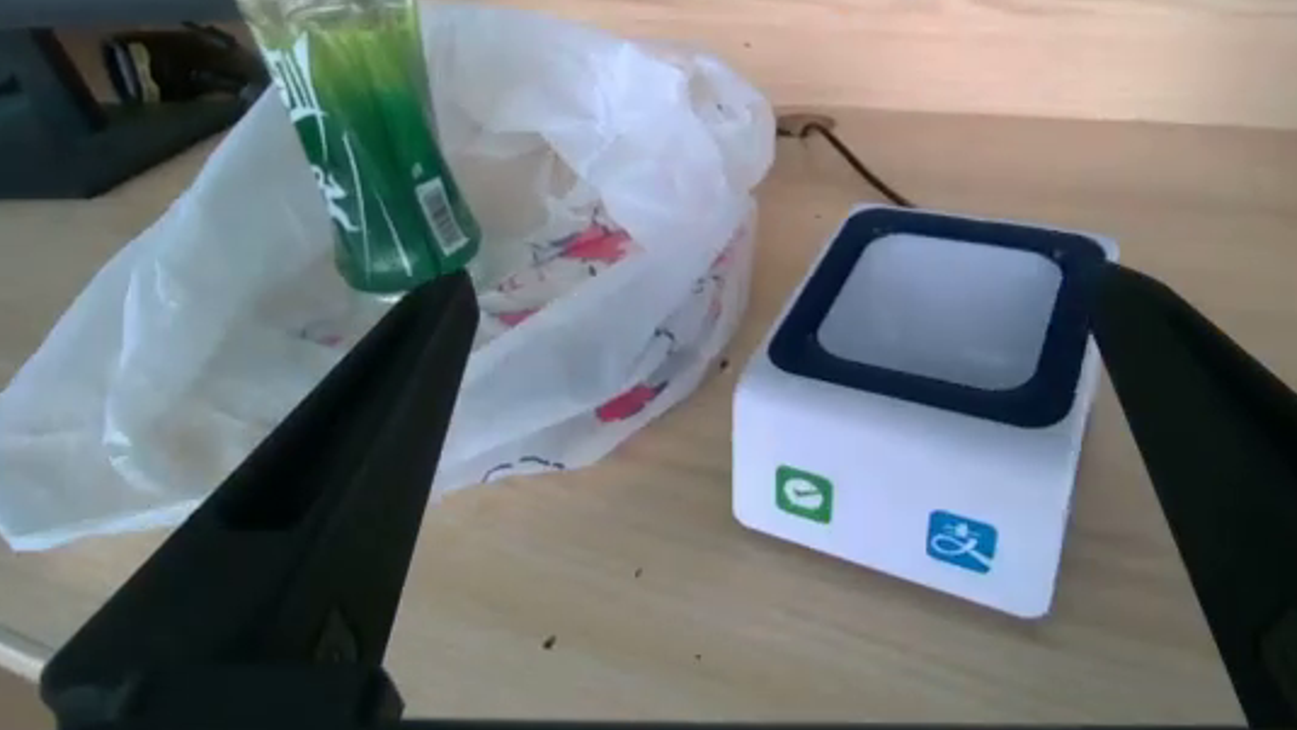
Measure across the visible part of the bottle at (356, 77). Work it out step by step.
Physical span ≈ 6.1 cm
Edge pixels: (285, 103), (422, 54)
Apparent span = √((422 - 285)² + (103 - 54)²) = 145 px
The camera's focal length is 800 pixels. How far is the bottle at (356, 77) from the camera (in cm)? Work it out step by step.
Distance = focal length · physical span / apparent span = 800 · 6.1 / 145 = 33.7 cm
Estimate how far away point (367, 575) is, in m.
0.083
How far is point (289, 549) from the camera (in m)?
0.072
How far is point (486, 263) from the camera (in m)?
0.440
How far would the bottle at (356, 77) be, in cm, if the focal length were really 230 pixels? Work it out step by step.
Distance = focal length · physical span / apparent span = 230 · 6.1 / 145 = 9.7 cm
